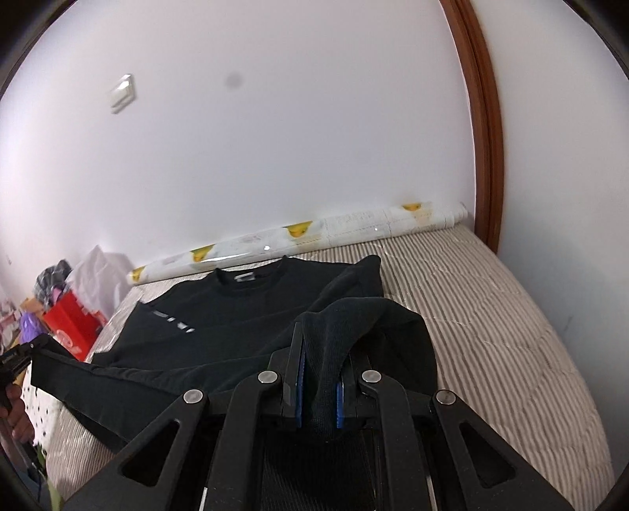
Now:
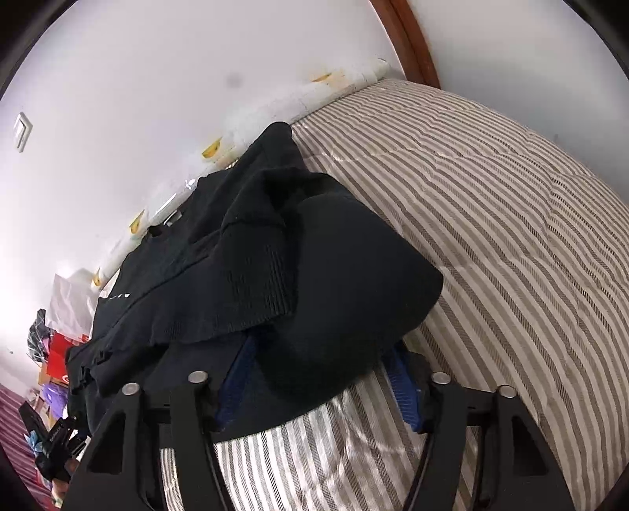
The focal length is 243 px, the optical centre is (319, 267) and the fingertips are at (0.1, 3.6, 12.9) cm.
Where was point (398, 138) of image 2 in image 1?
[455, 309]
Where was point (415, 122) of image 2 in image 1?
[471, 296]
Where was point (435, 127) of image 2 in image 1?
[484, 307]
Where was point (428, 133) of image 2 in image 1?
[477, 311]
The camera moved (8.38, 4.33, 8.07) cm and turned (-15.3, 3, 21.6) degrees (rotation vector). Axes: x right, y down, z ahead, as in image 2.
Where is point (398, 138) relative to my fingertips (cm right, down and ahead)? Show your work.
In image 1: (455, 309)
Lens distortion: too large to triangulate
Depth: about 21.7 cm
Right of the camera: about 8.2 cm
Down from the camera: about -13.4 cm
Offset = (right, down, depth) - fingertips = (8.2, -13.4, 21.7) - (0.1, 3.6, 12.9) = (8.1, -17.0, 8.8) cm
Between the fingers? no
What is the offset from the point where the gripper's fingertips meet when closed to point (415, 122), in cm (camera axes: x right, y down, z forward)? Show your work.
In image 1: (471, 296)
Lens distortion: too large to triangulate
Depth: about 22.2 cm
Right of the camera: about 10.7 cm
Down from the camera: about -16.2 cm
Offset = (right, down, depth) - fingertips = (10.7, -16.2, 22.2) - (0.1, 3.6, 12.9) = (10.6, -19.8, 9.3) cm
Between the fingers? no
